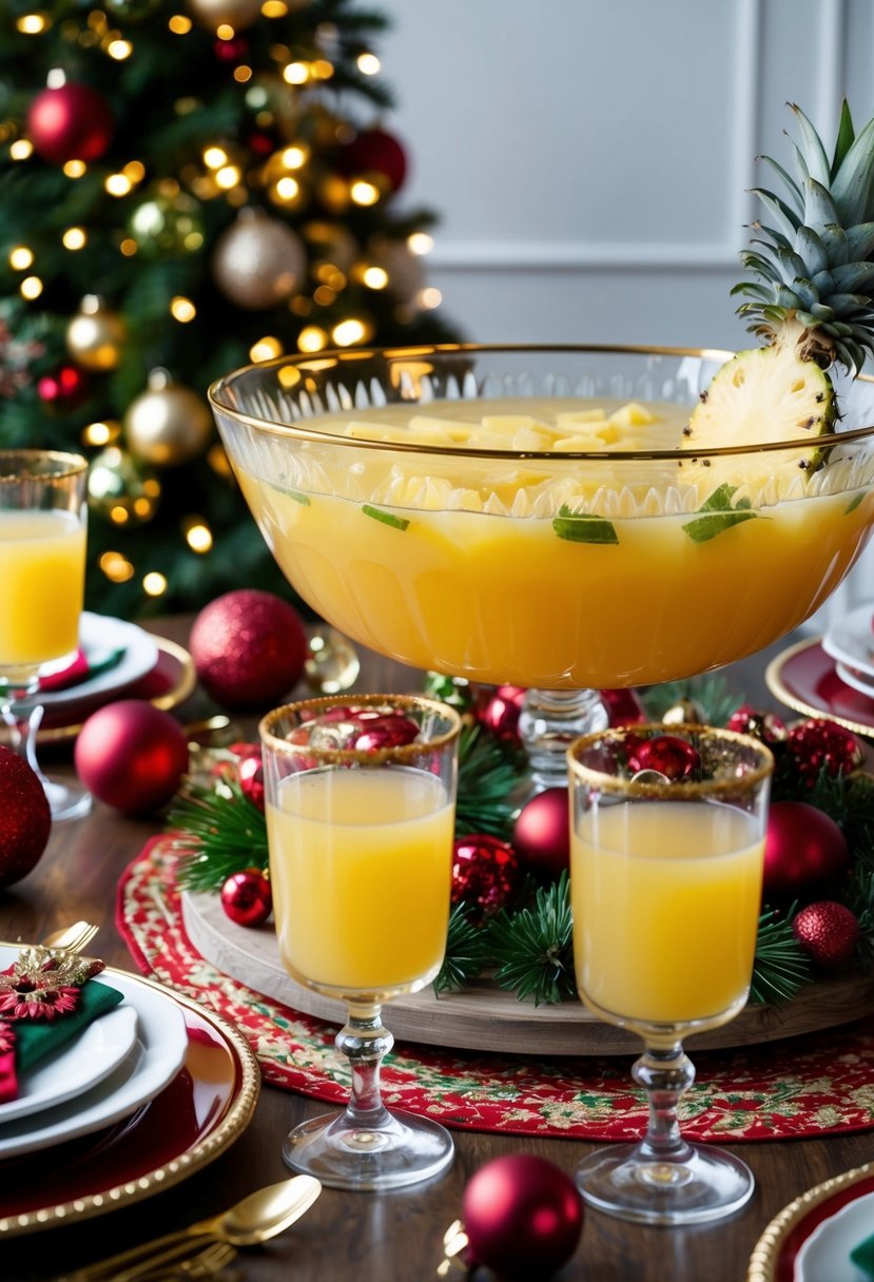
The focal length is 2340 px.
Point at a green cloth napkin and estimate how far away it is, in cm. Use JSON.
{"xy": [61, 1025], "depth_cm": 81.2}
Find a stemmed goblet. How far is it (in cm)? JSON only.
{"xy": [364, 902], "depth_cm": 79.1}
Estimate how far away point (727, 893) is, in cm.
77.2
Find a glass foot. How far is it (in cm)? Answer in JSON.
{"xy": [665, 1183], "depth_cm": 78.5}
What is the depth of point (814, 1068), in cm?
87.5
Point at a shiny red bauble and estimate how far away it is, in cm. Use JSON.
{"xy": [249, 648], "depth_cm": 126.1}
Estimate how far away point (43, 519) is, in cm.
112.6
